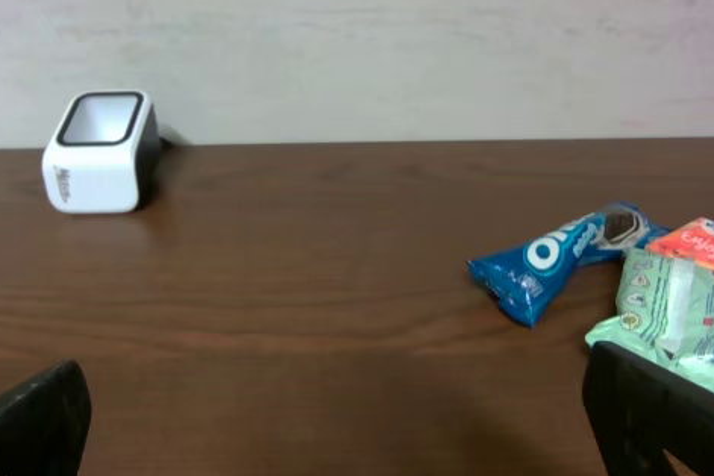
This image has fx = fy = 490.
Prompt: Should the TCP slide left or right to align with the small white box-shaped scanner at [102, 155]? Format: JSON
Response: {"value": "left"}

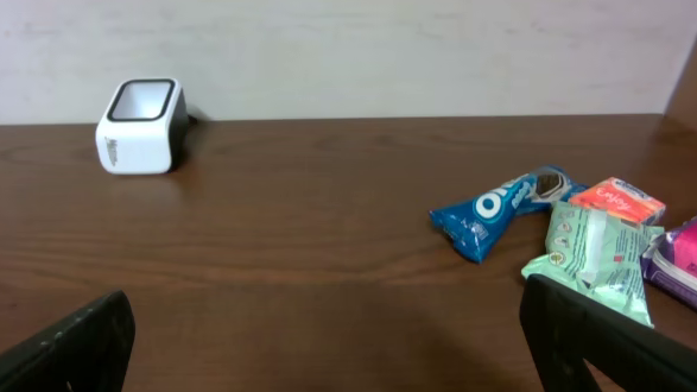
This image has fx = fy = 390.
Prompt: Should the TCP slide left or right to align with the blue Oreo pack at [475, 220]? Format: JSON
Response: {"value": "right"}

